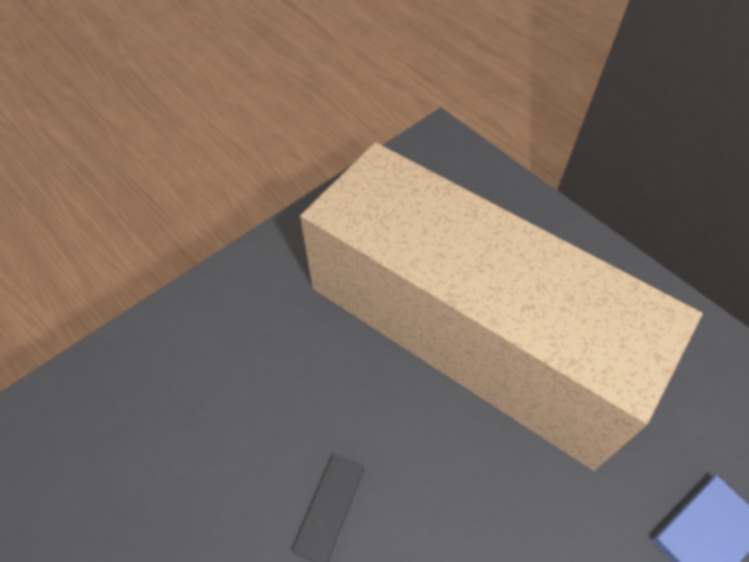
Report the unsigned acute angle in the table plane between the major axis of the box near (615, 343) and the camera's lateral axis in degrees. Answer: 36
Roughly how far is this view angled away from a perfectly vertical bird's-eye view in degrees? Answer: 33
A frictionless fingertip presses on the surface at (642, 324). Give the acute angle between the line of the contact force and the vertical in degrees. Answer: 0
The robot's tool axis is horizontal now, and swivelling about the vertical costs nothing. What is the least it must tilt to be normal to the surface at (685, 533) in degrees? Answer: 90
